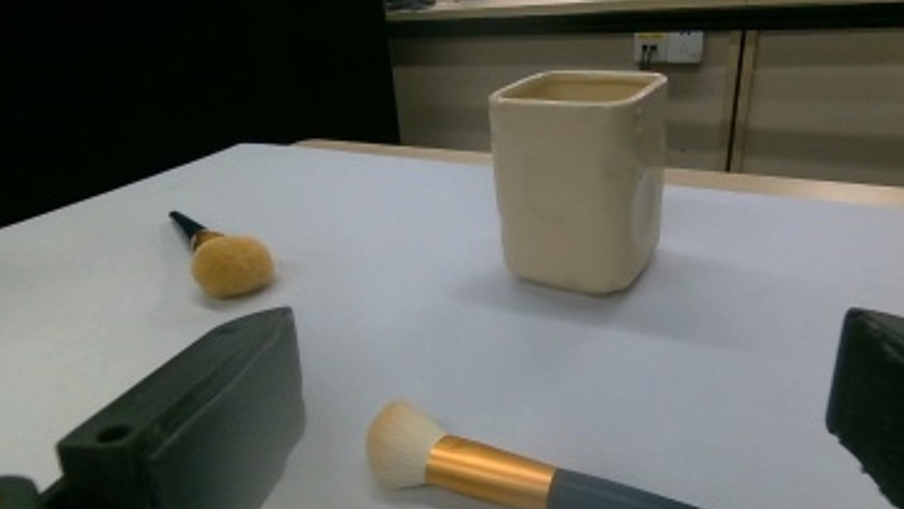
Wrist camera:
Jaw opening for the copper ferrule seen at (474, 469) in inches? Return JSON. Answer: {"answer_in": 0.7}
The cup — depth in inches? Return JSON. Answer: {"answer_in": 10.2}
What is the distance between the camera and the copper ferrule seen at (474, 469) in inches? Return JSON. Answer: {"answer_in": 7.7}
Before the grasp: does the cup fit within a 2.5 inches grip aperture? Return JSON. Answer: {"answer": false}
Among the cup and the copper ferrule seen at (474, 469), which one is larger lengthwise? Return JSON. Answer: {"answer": "cup"}
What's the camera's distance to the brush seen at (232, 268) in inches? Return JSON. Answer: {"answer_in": 13.2}
